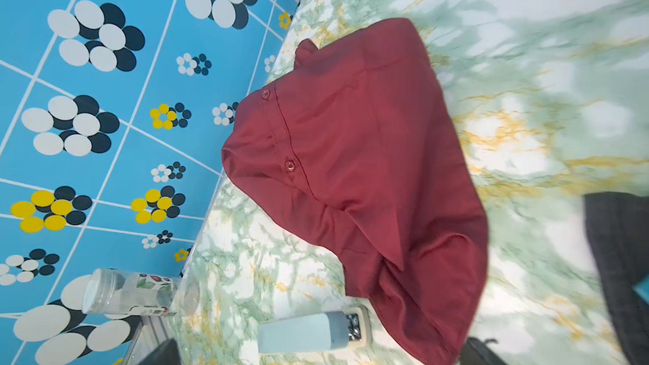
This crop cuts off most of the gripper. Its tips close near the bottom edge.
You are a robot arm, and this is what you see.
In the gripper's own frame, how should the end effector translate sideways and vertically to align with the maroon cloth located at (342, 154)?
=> right 3.2 cm, down 2.2 cm
